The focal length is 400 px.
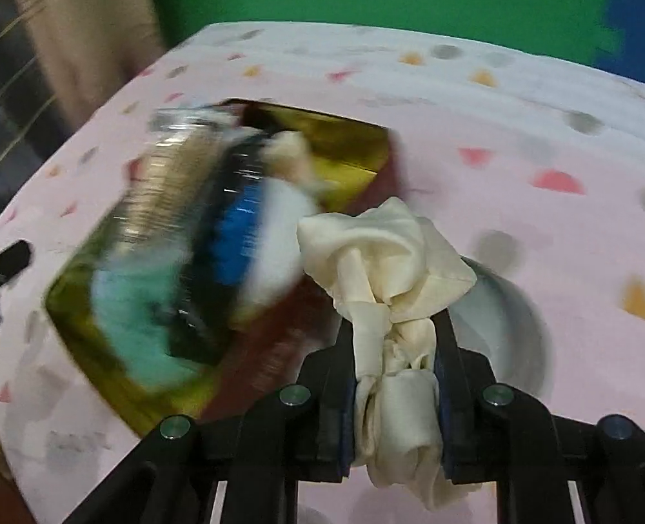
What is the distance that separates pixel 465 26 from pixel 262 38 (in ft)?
0.94

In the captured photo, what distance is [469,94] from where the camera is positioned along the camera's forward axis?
12.51 inches

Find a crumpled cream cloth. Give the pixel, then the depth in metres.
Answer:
[382, 257], 0.110 metres

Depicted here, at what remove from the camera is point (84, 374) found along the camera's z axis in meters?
0.20

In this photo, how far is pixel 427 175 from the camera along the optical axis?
27.9 cm

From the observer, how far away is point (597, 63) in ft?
0.99

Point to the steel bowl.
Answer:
(511, 328)

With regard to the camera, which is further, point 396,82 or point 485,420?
point 396,82

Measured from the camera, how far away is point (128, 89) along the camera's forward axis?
20.82 inches

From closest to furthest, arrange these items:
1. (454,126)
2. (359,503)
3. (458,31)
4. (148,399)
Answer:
(359,503)
(148,399)
(454,126)
(458,31)

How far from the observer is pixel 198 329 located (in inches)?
7.47

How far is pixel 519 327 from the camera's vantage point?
0.551 feet

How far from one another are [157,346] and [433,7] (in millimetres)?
434

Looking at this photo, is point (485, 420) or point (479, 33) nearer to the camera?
point (485, 420)

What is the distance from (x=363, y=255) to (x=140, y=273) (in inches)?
6.37

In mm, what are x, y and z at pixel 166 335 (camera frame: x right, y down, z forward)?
(-96, 45, 227)

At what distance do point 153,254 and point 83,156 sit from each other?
13.32 inches

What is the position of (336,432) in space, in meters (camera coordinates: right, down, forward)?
(0.002, 0.033, 0.073)

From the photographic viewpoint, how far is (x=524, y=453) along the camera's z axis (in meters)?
0.06
